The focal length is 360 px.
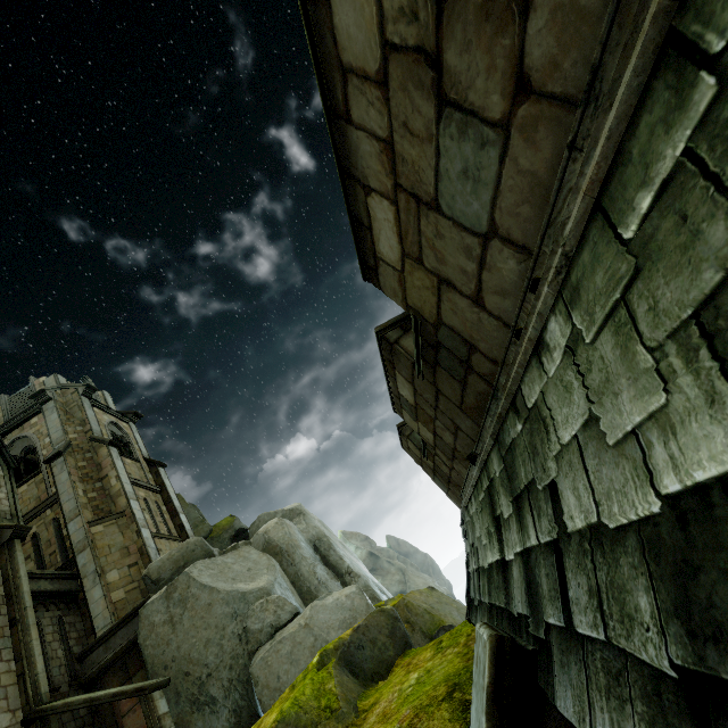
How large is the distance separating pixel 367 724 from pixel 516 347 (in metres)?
6.51

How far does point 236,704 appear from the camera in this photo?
1137cm

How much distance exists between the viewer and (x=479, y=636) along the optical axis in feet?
8.45

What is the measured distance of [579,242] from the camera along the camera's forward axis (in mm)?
1350

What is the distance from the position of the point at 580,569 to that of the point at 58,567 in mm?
21462

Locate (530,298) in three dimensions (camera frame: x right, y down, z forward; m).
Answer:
(0.94, -0.37, 2.05)

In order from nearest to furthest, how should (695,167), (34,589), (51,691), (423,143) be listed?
(695,167) < (423,143) < (51,691) < (34,589)

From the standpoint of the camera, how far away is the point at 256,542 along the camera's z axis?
1936cm

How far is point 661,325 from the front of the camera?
3.25ft

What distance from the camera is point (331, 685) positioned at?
6.52m

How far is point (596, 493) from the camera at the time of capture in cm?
146

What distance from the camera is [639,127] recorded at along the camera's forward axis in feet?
3.17

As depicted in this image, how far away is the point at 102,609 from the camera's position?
1432cm

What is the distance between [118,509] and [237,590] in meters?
8.60

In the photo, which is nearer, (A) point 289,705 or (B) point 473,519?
(B) point 473,519

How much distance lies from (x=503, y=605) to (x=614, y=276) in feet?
11.4

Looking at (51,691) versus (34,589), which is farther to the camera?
(34,589)

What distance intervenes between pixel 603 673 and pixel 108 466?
22950mm

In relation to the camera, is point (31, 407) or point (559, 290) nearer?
point (559, 290)

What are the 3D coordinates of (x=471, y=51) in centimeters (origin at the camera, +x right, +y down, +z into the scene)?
(44, -128, 149)

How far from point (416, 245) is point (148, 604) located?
54.7 feet

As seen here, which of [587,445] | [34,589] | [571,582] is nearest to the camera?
[587,445]

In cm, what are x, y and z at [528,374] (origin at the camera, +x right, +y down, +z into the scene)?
(95, 6, 211)
